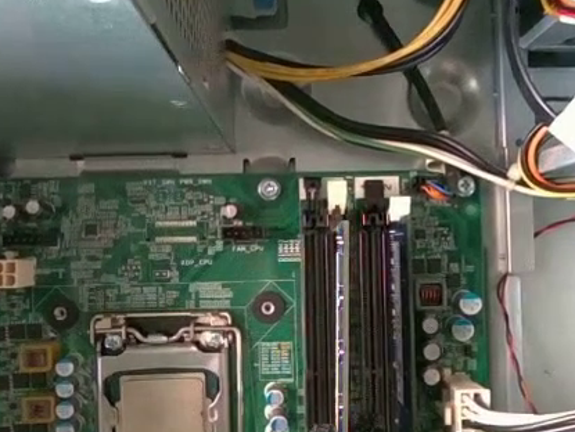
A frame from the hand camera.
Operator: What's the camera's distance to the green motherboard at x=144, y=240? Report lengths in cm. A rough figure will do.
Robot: The camera is 20 centimeters from the green motherboard at x=144, y=240.
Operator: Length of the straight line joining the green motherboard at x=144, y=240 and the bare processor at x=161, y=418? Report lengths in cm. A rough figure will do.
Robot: 6 centimeters or so.
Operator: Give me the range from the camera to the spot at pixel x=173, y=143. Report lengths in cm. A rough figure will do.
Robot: Approximately 19 centimeters.
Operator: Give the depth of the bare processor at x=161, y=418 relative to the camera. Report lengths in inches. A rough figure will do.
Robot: It's 8 inches away.
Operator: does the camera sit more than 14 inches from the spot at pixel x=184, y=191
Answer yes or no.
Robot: no
